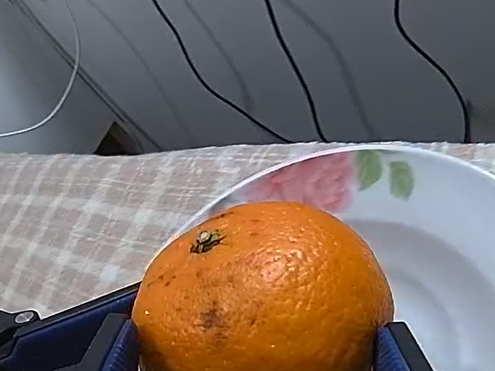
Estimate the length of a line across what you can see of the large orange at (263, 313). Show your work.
Physical size: about 6.3 cm
Opposite edges: (135, 303), (381, 324)
Size in pixels = sqrt((381 - 135)^2 + (324 - 303)^2) = 247 px
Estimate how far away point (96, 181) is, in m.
0.321
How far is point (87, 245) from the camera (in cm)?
28.9
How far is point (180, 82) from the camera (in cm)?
53.4
